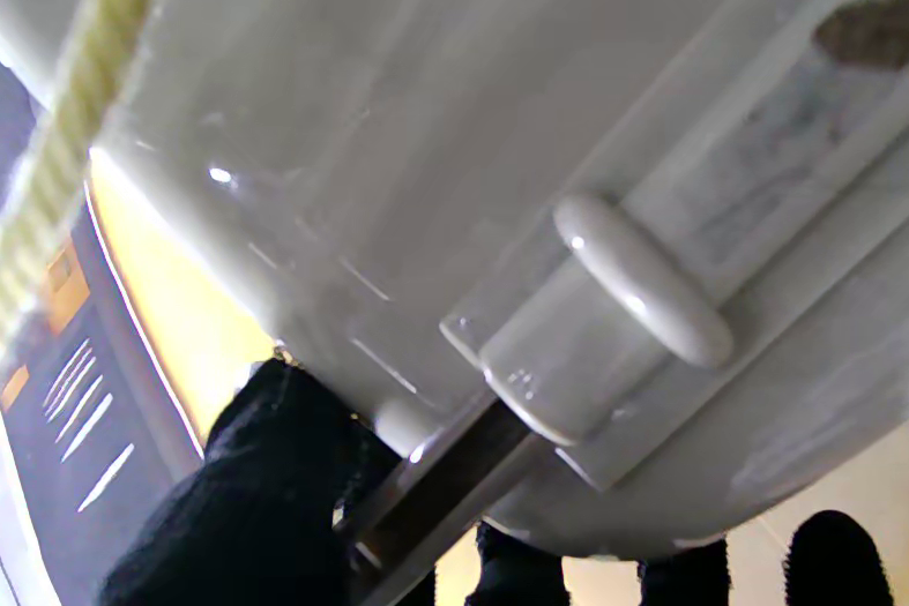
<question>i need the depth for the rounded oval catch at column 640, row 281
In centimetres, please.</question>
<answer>About 6.3 cm from the camera.</answer>
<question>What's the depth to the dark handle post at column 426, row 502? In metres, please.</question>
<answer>About 0.080 m from the camera.</answer>
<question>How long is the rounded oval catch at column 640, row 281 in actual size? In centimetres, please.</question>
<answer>Roughly 2.4 cm at its longest.</answer>
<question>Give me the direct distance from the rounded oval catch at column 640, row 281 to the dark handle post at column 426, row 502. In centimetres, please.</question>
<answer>roughly 3.9 cm</answer>
